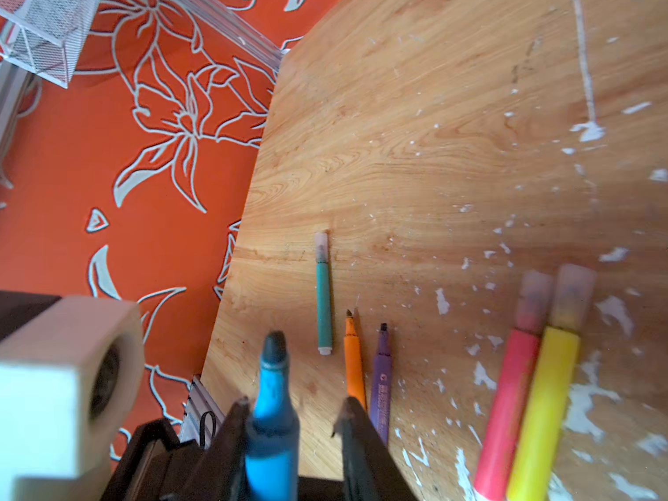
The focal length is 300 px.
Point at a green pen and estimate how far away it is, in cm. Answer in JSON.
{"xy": [324, 308], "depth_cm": 33.7}
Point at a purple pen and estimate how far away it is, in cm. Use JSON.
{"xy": [381, 377], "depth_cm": 25.1}
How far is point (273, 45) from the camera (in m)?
0.72
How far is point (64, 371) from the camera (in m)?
0.06
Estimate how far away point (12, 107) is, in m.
0.47
